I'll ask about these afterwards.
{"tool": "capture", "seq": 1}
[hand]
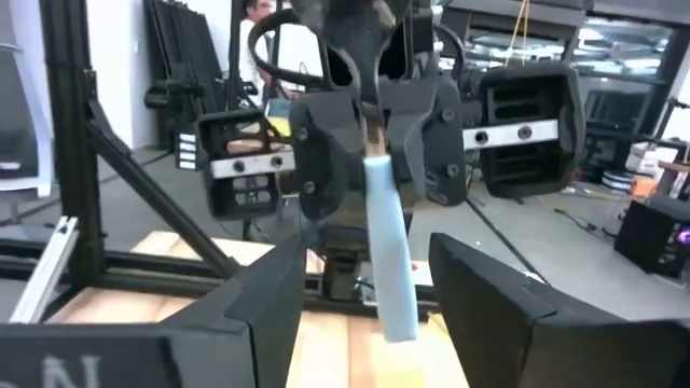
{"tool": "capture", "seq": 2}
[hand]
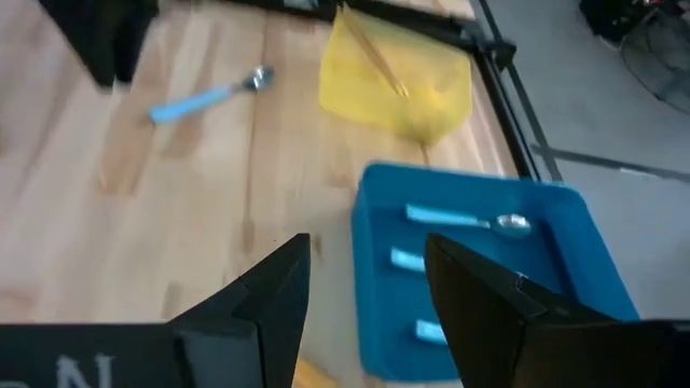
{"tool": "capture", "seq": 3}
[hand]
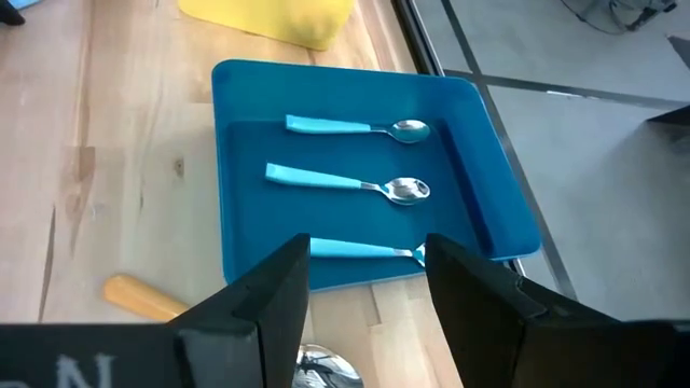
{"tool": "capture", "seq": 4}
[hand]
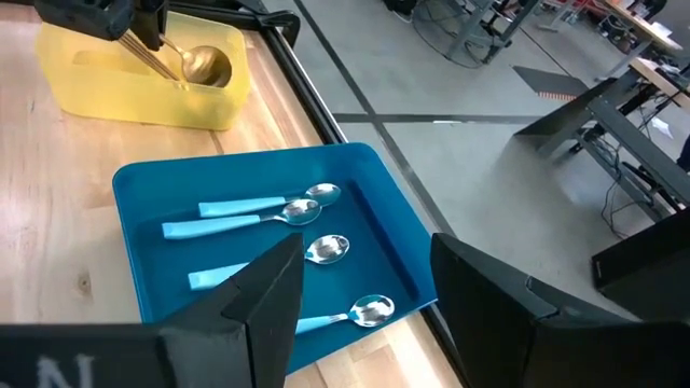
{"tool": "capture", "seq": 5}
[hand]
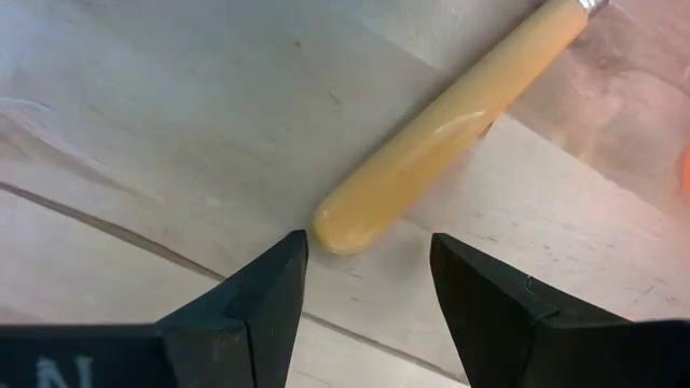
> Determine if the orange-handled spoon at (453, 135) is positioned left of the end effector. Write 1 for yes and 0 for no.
0
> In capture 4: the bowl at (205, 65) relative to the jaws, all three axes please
Left: 167 mm, up: 49 mm and forward: 323 mm.
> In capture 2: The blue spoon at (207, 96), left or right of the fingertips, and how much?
Left: 168 mm.
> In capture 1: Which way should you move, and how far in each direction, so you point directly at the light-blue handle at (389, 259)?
Right: 4 mm and down: 6 mm.
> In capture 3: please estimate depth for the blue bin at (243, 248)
280 mm.
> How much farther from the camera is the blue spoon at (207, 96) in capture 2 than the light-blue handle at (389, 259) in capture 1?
287 mm.
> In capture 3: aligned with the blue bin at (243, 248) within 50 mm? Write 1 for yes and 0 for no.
0
